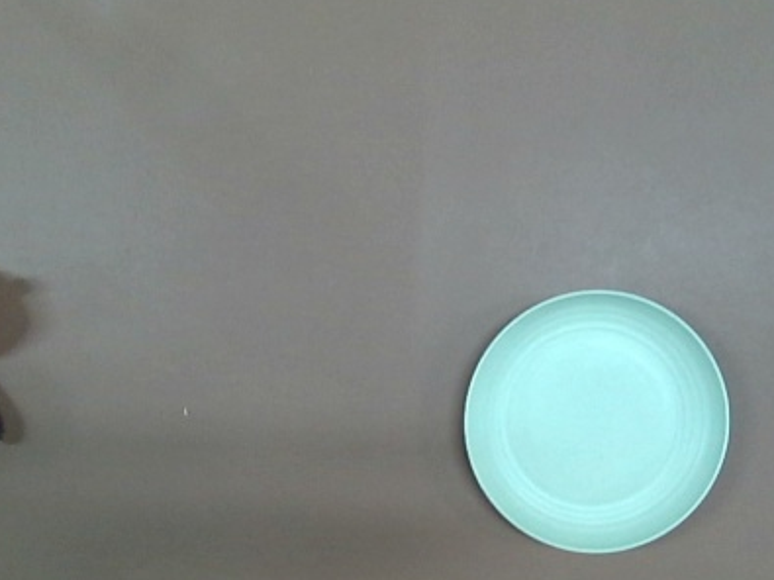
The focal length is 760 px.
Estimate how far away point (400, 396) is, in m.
0.674
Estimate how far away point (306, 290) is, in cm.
66.9
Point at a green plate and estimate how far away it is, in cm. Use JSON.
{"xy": [598, 410], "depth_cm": 66.2}
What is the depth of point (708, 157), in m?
0.647
